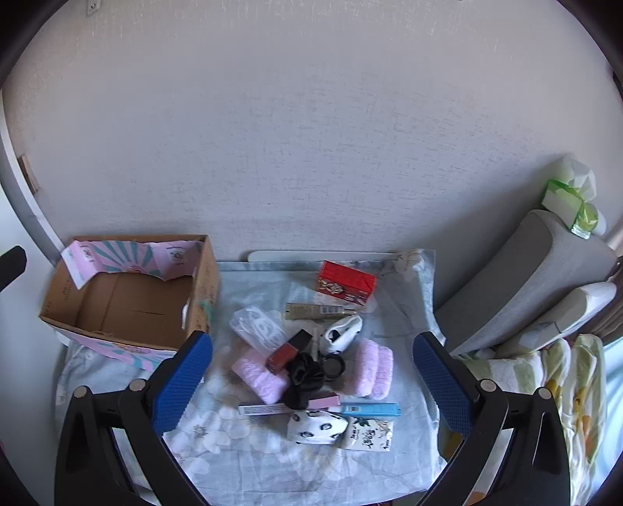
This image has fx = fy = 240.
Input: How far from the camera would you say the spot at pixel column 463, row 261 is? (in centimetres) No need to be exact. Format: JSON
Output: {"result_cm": 41}
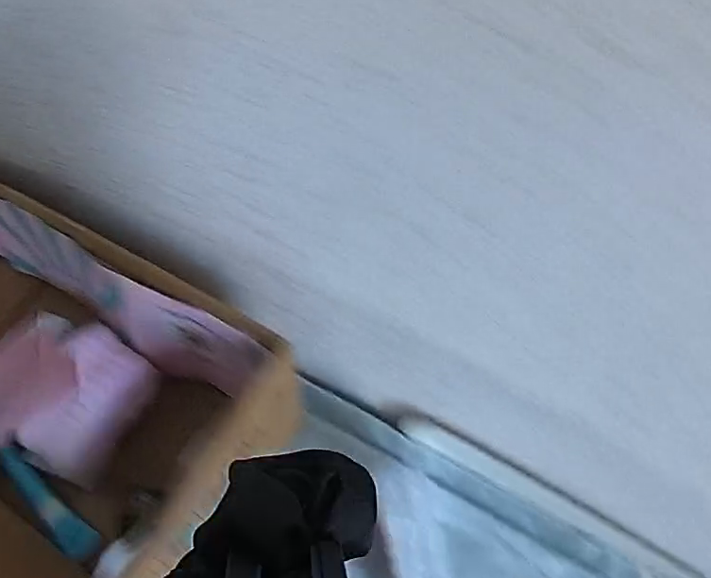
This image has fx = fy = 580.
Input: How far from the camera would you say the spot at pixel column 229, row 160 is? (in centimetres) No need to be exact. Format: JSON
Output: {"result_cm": 21}
